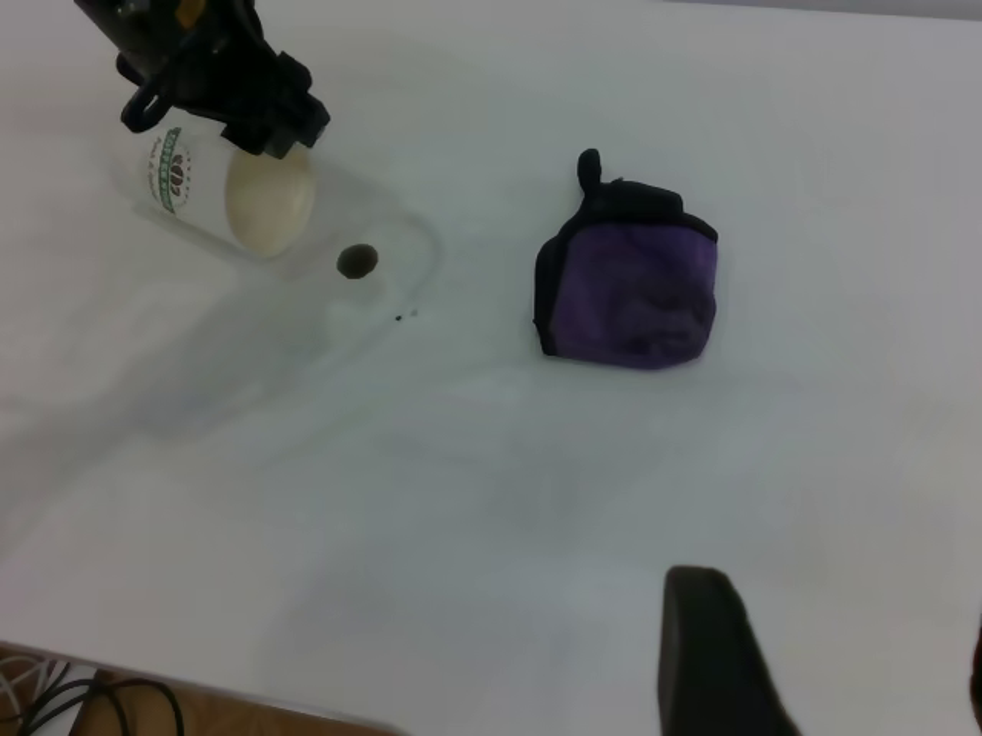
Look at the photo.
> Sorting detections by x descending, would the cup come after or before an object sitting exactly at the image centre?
after
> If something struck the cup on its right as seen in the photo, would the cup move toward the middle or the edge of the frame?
the edge
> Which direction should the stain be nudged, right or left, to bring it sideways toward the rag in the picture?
right
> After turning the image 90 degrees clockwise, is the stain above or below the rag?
above
